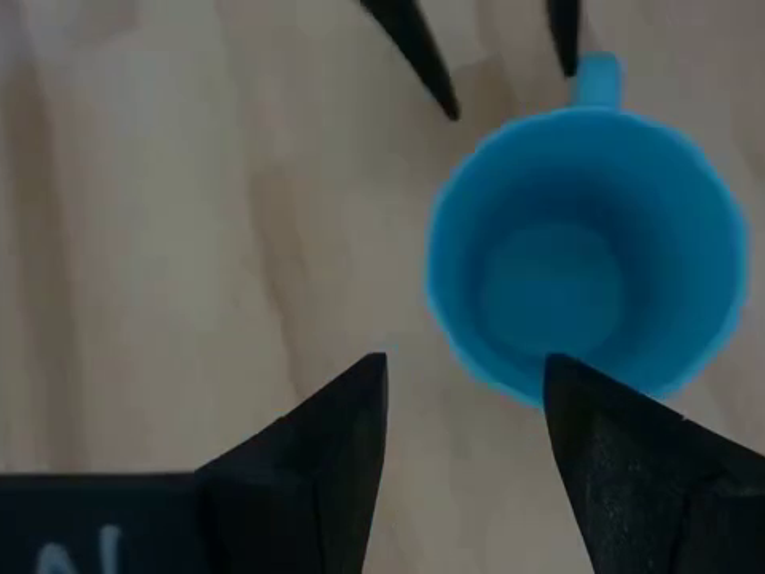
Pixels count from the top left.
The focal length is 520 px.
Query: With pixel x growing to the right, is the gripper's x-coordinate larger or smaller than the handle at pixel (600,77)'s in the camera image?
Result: smaller
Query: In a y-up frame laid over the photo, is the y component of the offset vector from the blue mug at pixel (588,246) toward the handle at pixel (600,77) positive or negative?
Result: positive
